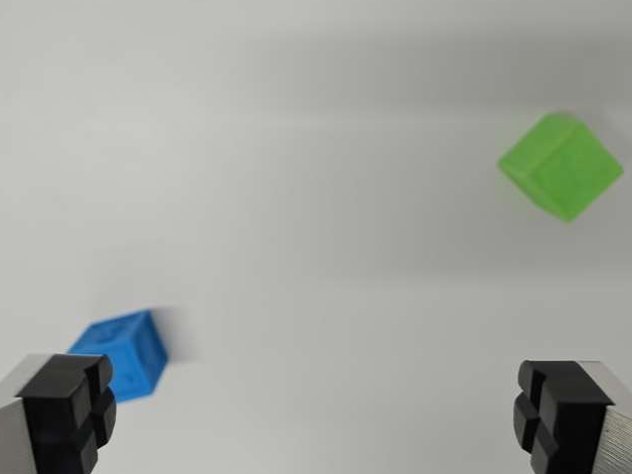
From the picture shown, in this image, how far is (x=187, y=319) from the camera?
45.6 centimetres

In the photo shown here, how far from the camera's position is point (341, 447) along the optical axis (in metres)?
0.498

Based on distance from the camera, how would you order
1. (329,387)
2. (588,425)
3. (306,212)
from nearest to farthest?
(588,425)
(306,212)
(329,387)

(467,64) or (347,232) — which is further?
(347,232)

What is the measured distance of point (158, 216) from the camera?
0.429 metres

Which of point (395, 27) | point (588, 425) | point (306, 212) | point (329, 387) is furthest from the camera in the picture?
point (329, 387)

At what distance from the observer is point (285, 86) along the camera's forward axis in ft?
1.313

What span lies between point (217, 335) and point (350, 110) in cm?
22.9

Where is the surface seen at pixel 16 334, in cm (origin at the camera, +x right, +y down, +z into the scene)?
(-26.4, 8.6, 45.8)

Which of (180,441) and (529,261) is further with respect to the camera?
(180,441)

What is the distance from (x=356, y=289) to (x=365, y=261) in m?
0.027

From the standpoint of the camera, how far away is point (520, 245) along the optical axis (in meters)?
0.440

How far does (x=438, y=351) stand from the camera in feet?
1.540

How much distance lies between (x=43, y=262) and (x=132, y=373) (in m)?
0.124

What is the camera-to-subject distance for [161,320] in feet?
1.497

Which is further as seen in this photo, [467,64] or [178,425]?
[178,425]

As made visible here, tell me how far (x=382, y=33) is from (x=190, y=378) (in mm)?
341

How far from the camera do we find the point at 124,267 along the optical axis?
442 mm

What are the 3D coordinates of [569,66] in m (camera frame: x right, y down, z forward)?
(0.198, -0.133, 0.399)

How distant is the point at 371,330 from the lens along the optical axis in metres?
0.462

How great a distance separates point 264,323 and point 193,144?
0.167 metres

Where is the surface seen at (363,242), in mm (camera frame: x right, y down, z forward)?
(41, 4, 438)

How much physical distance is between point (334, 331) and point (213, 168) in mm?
179
